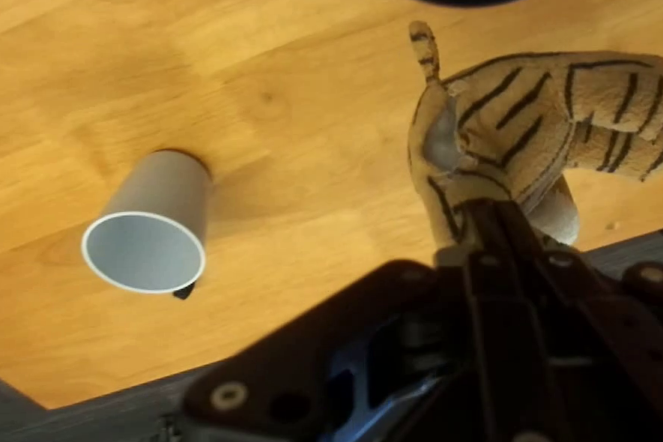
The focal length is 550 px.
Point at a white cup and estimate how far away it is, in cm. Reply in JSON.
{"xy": [143, 240], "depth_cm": 40.5}
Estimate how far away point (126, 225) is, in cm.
39.4
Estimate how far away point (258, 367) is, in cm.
9.1
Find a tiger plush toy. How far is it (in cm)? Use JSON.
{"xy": [542, 113], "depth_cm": 18.6}
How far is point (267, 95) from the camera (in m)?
0.39
